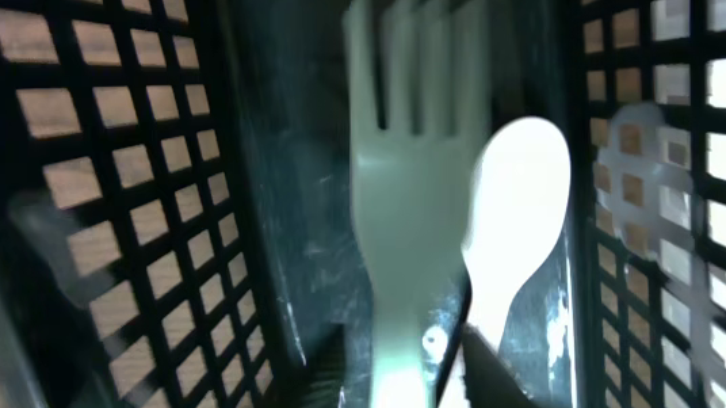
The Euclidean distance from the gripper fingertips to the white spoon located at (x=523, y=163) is 6.3 centimeters.
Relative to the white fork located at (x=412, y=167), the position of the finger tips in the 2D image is lower.
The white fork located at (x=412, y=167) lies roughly 4.9 centimeters from the fingertips.
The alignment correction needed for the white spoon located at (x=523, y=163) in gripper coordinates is 3.6 centimeters right and 2.4 centimeters up.
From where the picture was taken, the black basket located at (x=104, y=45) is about 8.4 centimeters away.
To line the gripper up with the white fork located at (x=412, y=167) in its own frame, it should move 0.5 centimeters right and 2.4 centimeters up.
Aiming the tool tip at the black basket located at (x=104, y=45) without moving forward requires 5.6 centimeters left and 6.0 centimeters up.
